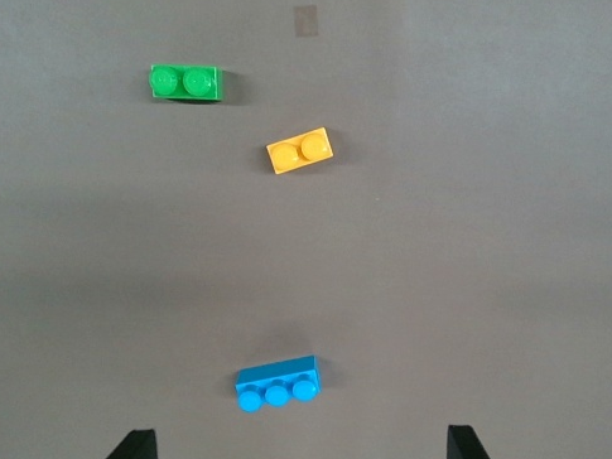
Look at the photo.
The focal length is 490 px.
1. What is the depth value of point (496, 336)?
59.0 centimeters
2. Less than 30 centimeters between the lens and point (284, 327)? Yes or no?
no
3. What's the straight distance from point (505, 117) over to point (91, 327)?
53.3 centimeters
